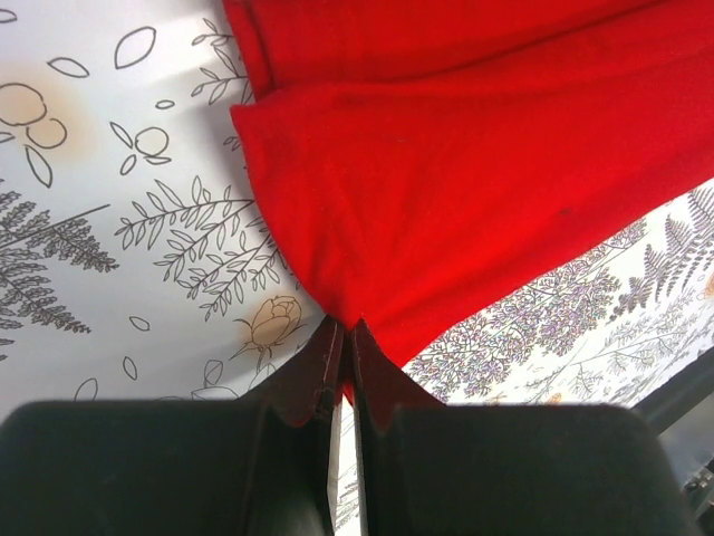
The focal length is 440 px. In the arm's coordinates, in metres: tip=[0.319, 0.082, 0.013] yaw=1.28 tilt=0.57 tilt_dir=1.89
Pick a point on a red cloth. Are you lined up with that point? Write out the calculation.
Red cloth: at (527, 128)
Going straight down, the gripper lands at: (339, 319)
Gap right in the picture ≈ 0.078 m
Gap up in the picture ≈ 0.056 m
Picture right, in the arm's axes = (cos(yaw), sin(yaw)) = (cos(1.28), sin(1.28)) = (0.287, 0.958)
Picture up, in the arm's axes = (-sin(yaw), cos(yaw)) = (-0.958, 0.287)
Move = gap right × picture right + gap up × picture up = 0.078 × (0.287, 0.958) + 0.056 × (-0.958, 0.287) = (-0.031, 0.091) m
New position = tip + move = (0.319, 0.082) + (-0.031, 0.091) = (0.288, 0.173) m
Distance to move = √((-0.031)² + 0.091²) = 0.096 m
Lined up (within 0.02 m)? 0.096 ≥ 0.02, so no
